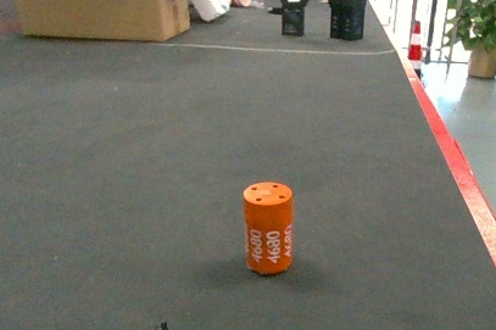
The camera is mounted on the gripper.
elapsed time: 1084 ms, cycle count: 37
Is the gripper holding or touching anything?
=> No, nothing is seen being held or touched by a gripper.
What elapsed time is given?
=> 1084 ms
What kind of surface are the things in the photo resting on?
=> A flat dark grey surface
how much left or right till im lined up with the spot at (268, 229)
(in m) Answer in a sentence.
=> Laterally, the spot at (268, 229) lies away from the gripper tips by 0.058 meters to the left.
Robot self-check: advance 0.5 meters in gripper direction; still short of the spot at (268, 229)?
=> no
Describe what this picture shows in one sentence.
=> A small orange cylinder printed with 4680 stands on a dark grey surface with a red stripe along its right side, with a cardboard box, dark containers, a traffic cone and a potted plant in the background.
